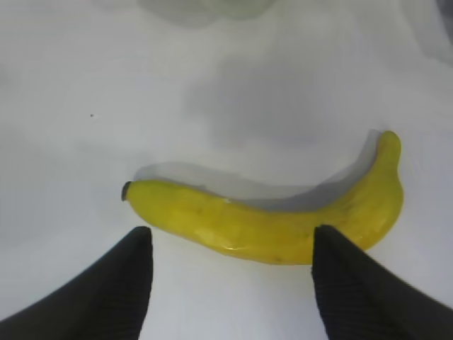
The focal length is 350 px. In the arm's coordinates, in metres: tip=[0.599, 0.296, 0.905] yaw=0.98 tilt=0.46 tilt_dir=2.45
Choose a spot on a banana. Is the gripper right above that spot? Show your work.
Banana: at (269, 227)
Spot straight below the gripper: (223, 223)
Error right in the image ≈ 0.030 m
Error up in the image ≈ -0.003 m
Image right, in the arm's axes = (cos(yaw), sin(yaw)) = (cos(0.98), sin(0.98)) = (0.557, 0.830)
Image up, in the arm's axes = (-sin(yaw), cos(yaw)) = (-0.830, 0.557)
Move = error right * image right + error up * image up = 0.030 * (0.557, 0.830) + (-0.003) * (-0.830, 0.557) = (0.019, 0.023) m
Target = tip + move = (0.599, 0.296) + (0.019, 0.023) = (0.618, 0.319) m
Distance to move = sqrt(0.019^2 + 0.023^2) = 0.030 m
Lined up (within 0.02 m)? 0.030 >= 0.02, so no
